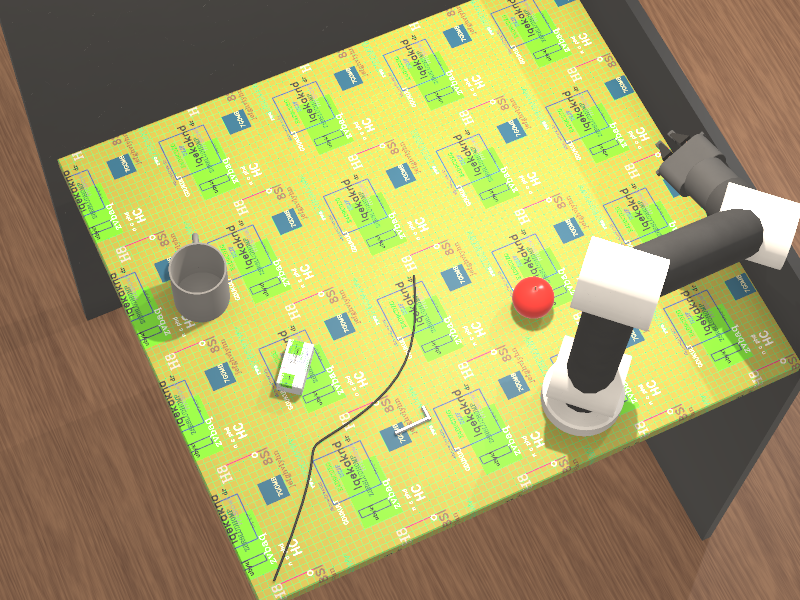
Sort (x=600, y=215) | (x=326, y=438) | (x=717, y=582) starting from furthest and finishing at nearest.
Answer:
(x=717, y=582)
(x=600, y=215)
(x=326, y=438)

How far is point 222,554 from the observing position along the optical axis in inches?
148.17

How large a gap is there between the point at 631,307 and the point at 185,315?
85.0cm

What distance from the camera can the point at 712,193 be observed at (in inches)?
106.36

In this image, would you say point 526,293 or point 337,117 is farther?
point 337,117

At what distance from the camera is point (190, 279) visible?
301.0 centimetres

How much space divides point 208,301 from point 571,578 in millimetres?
1213

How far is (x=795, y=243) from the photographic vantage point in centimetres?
411.3

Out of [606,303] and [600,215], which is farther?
[600,215]

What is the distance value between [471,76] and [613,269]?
33.90 inches

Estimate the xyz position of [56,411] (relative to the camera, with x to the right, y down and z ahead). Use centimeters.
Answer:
(-72.4, 23.5, 388.3)

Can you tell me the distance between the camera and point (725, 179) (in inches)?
106.61

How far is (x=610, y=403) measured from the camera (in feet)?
9.254

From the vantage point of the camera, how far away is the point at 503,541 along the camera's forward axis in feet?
12.454

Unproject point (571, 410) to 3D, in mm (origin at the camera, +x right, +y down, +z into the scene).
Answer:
(270, 174, 2902)

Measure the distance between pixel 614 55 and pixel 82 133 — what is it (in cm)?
96.1

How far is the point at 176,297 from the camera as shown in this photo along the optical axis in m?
2.936
